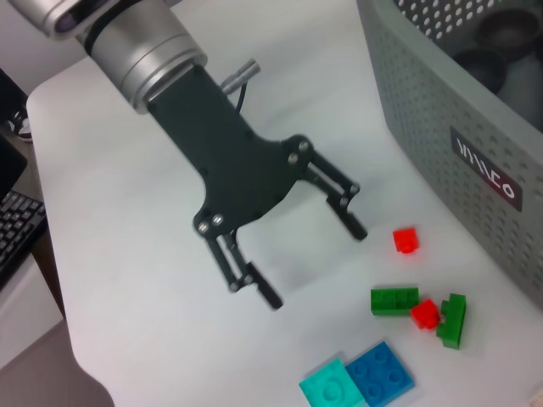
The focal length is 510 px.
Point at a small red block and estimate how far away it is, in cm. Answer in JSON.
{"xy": [405, 240], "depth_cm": 36.0}
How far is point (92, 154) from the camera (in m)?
0.54
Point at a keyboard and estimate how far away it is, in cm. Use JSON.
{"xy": [17, 228], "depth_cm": 78.1}
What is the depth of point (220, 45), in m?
0.57
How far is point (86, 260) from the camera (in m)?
0.46
